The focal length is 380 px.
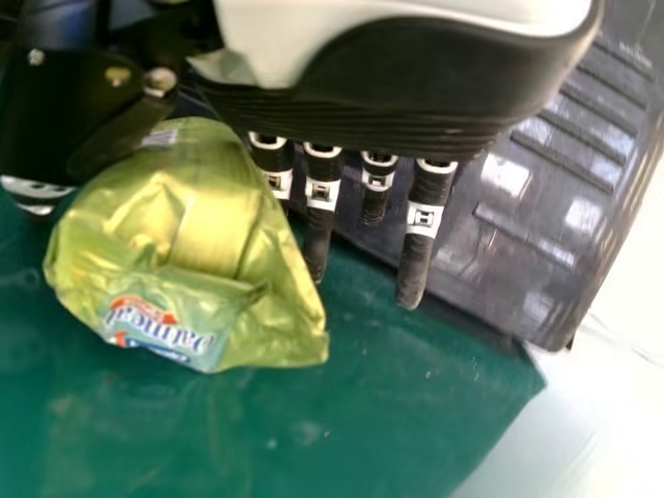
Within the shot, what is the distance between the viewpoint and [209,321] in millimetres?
69

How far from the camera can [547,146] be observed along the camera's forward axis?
0.173 metres

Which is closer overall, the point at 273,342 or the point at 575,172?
the point at 273,342

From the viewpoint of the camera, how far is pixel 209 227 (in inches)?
2.65

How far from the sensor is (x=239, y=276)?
72 millimetres

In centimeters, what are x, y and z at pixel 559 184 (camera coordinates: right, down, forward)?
(10.9, -2.0, 17.4)

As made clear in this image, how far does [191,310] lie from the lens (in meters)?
0.067

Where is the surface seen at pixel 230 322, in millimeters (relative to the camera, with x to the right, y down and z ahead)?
(-23, 19, 71)

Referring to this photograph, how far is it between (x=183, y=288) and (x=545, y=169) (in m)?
0.175

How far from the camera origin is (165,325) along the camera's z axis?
65 mm

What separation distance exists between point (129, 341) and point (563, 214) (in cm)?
19.2

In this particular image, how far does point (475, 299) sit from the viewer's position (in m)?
0.187

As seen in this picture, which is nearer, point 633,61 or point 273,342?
point 273,342

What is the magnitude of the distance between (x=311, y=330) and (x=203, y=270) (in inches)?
0.92

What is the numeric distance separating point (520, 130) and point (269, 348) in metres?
0.161

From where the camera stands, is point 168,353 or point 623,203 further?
point 623,203

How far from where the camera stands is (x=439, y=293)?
0.191 metres

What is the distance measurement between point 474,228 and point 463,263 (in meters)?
0.018

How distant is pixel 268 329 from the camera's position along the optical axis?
0.071 meters

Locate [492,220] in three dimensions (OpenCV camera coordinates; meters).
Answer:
(0.073, -0.002, 0.182)
